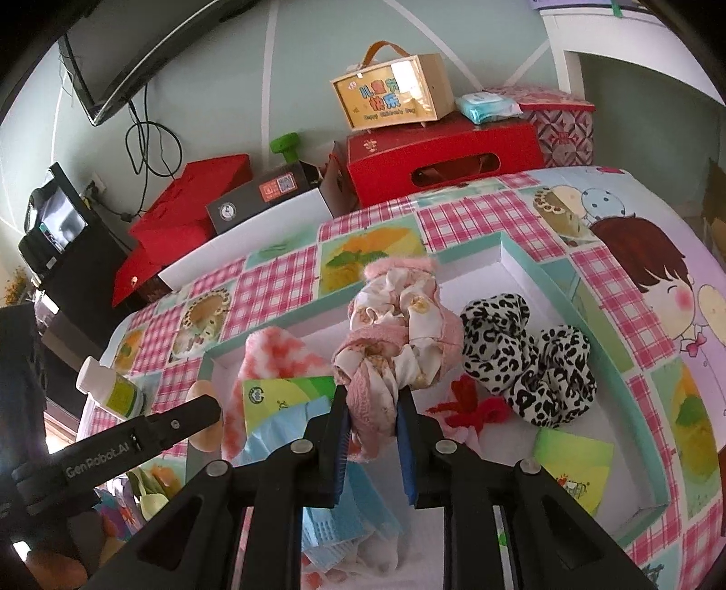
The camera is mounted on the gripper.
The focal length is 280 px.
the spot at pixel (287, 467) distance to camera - 2.6 inches
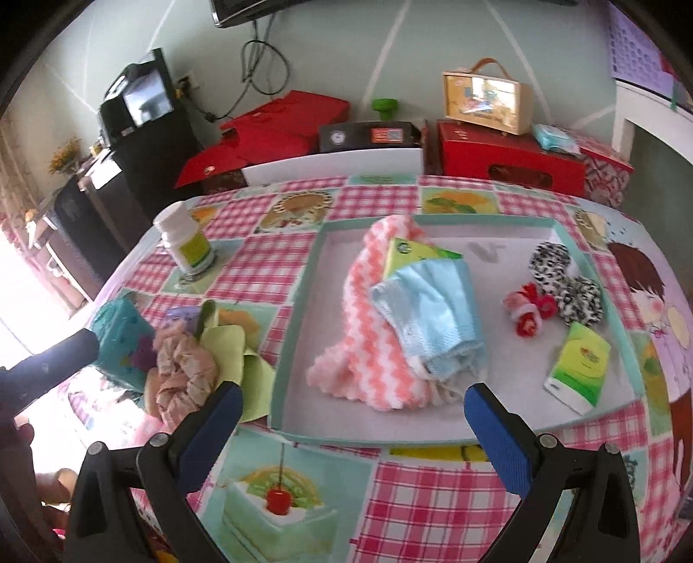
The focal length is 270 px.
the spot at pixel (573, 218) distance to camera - 11.1 inches
